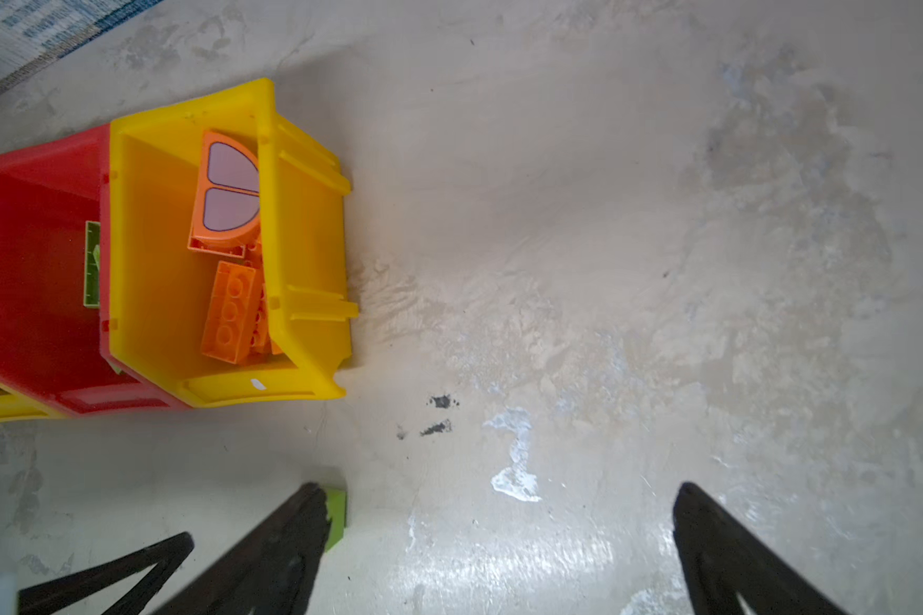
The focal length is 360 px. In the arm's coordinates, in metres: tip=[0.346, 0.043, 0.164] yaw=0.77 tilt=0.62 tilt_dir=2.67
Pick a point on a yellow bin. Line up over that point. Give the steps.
Yellow bin: pixel (163, 277)
Spot straight below the gripper: (545, 418)
Gap right in the picture ≈ -0.245 m
Gap up in the picture ≈ 0.089 m
Picture right, in the arm's axes = (cos(yaw), sin(yaw)) = (cos(0.77), sin(0.77)) = (0.718, 0.696)
Picture up, in the arm's axes = (-sin(yaw), cos(yaw)) = (-0.696, 0.718)
Move = gap right × picture right + gap up × picture up = -0.245 × (0.718, 0.696) + 0.089 × (-0.696, 0.718) = (-0.238, -0.107) m
New position = tip + move = (0.346, 0.043) + (-0.238, -0.107) = (0.108, -0.064) m
Length of the move = √((-0.238)² + (-0.107)²) = 0.261 m
Lined up to begin with (within 0.02 m)? 0.261 ≥ 0.02, so no
